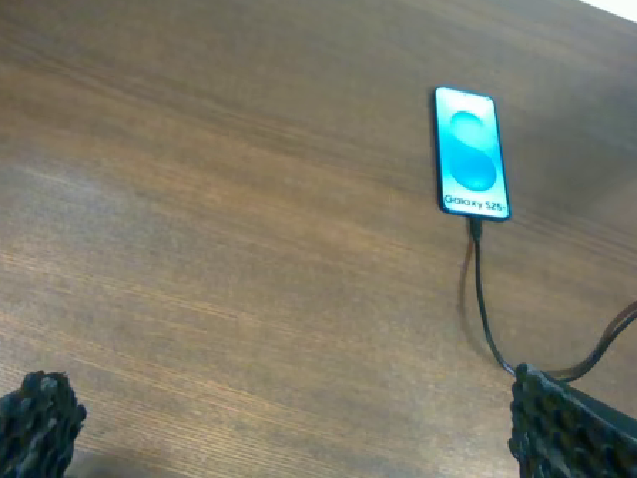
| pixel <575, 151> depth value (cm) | 55.2 |
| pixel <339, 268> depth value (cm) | 41.3 |
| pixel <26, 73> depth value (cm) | 40.2 |
